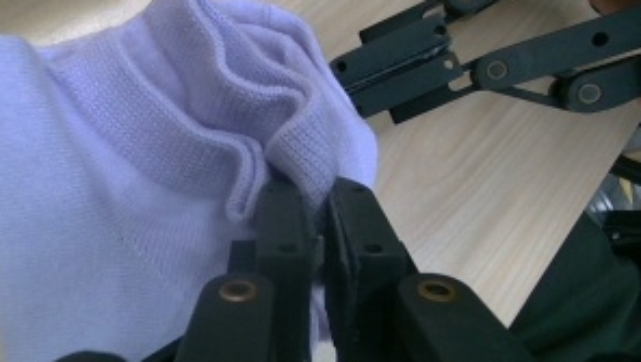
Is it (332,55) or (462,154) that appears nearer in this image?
(332,55)

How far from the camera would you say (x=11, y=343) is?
9.7 cm

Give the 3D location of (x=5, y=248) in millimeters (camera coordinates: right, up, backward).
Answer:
(-62, -13, -86)

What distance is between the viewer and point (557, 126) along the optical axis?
0.219m

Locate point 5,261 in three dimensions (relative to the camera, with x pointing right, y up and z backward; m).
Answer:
(-0.063, -0.016, -0.087)

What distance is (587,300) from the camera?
1.022 ft

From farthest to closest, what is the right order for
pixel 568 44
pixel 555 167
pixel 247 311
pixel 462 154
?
pixel 555 167, pixel 462 154, pixel 568 44, pixel 247 311

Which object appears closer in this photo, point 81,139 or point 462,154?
point 81,139

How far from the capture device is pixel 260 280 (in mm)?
73

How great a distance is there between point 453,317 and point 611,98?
0.296 ft

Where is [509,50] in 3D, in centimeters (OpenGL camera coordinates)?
(4.6, 3.2, -12.2)

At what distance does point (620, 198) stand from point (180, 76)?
1796mm

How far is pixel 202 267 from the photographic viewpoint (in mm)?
115

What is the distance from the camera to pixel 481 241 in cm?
18.9

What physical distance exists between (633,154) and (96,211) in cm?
180.2

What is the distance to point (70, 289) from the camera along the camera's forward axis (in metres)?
0.091

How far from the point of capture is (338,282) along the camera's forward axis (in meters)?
0.084

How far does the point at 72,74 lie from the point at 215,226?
0.157ft

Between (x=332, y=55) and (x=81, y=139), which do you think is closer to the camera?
(x=81, y=139)

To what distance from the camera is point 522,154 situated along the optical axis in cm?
20.6

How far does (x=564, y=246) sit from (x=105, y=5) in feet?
0.962

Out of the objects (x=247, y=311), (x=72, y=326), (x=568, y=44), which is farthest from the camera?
(x=568, y=44)

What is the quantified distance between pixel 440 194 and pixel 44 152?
0.135m
